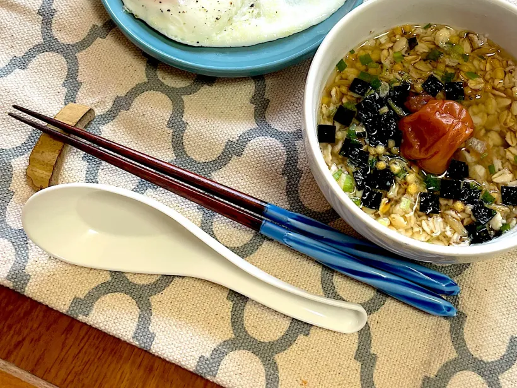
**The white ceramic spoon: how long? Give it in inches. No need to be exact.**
roughly 6 in

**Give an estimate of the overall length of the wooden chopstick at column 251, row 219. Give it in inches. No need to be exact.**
roughly 9 in

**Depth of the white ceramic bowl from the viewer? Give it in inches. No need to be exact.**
roughly 16 in

